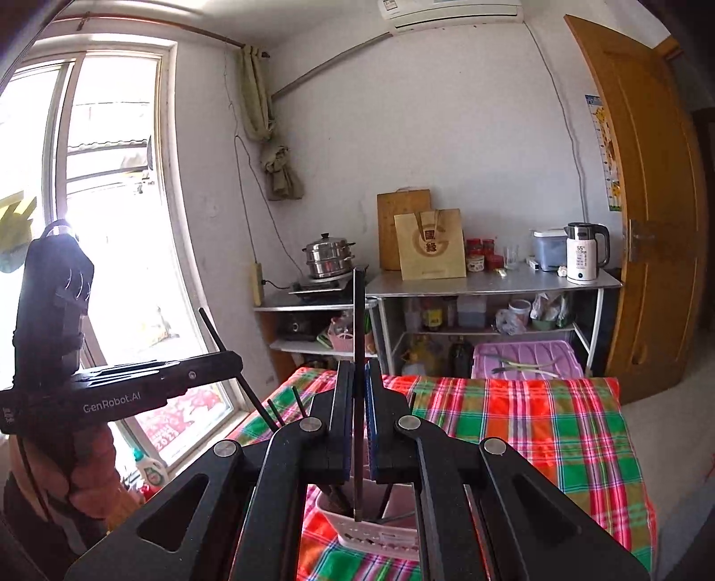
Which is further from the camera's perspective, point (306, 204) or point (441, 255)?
point (306, 204)

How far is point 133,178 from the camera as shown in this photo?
1.851 metres

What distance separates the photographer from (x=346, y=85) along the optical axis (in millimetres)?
1299

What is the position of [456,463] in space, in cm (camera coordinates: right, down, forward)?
(2.5, 4.1, 5.7)

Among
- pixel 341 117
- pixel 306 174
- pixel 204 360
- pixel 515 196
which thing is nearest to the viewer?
pixel 204 360

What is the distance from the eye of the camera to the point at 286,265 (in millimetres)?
1714

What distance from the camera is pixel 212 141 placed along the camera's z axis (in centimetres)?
114.9

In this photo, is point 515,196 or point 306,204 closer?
point 515,196

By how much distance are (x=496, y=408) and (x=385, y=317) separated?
82.8cm

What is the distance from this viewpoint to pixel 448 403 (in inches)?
18.98

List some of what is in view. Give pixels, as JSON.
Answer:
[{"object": "window", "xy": [112, 224]}]

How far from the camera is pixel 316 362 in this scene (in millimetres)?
1620

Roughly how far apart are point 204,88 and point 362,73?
92.5 centimetres

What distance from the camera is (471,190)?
1.275 meters

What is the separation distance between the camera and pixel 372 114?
52.07 inches

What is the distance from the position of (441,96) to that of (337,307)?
1.274 meters

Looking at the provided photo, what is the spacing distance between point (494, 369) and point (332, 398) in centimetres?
123.3

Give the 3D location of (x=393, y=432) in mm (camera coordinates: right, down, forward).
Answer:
(12, 41, 78)
